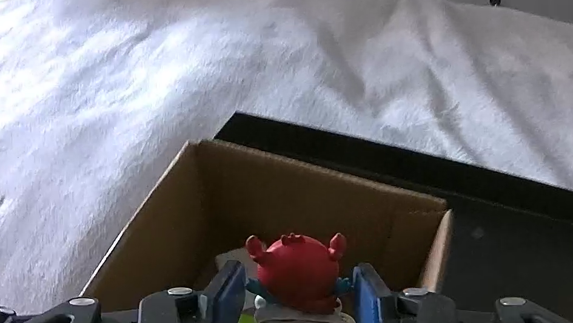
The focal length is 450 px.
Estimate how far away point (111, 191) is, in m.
0.363
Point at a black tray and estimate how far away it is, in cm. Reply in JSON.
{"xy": [559, 248], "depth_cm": 30.2}
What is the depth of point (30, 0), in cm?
77.9
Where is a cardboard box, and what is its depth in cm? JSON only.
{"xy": [322, 187], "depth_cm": 24.6}
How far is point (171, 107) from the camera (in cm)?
44.8
